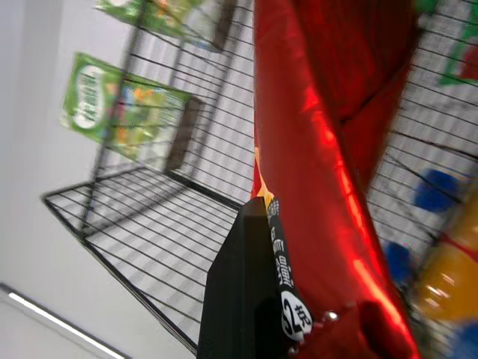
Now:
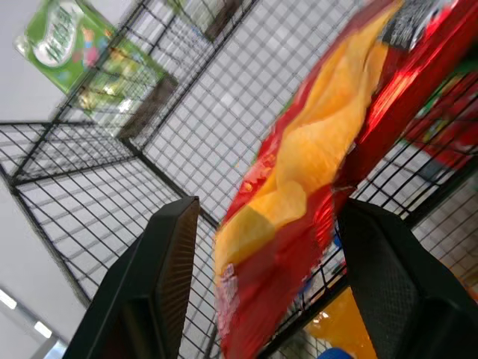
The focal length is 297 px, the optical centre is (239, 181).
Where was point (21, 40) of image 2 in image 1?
[62, 115]
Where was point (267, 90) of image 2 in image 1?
hidden
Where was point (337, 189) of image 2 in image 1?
moved
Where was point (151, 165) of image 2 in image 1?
[204, 190]
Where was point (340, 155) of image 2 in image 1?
moved
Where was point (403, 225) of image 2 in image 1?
on the gripper
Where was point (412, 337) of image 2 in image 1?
on the gripper
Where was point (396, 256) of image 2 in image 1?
on the gripper
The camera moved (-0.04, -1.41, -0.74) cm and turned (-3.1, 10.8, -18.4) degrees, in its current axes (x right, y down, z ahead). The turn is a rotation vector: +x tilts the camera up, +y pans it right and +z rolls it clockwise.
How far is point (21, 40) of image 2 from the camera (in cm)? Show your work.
Same point in image 1: (62, 115)
Lens distortion: small
With the camera's turn undone = (62, 115) rotated by (3.1, -10.8, 18.4) degrees = (11, 16)
Disparity in y = 16 - 40 = -24 px
Pixels from centre = 16 - 181 = -165 px
Depth = (focal length × move down - pixels from centre × move ahead) / disparity = (297 × (-1.41) - (-165) × (-0.74)) / (-24) = (-418.77 - 122.1) / (-24) = -540.87 / (-24) = 22.5 cm
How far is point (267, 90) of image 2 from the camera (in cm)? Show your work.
Same point in image 1: hidden, so can't triangulate
Depth by eye ≈ 34.5 cm
